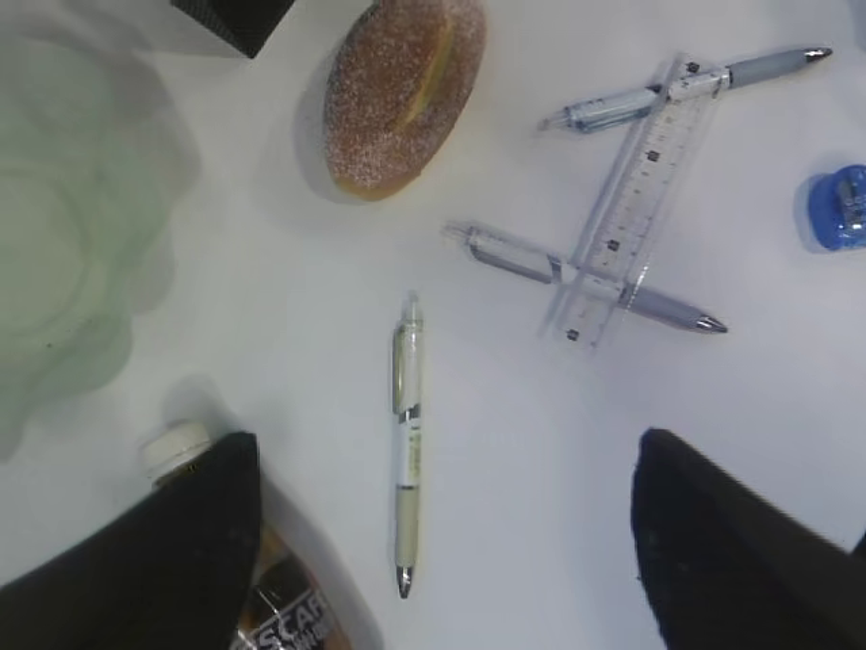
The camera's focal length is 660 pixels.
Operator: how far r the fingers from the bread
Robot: approximately 0.221 m
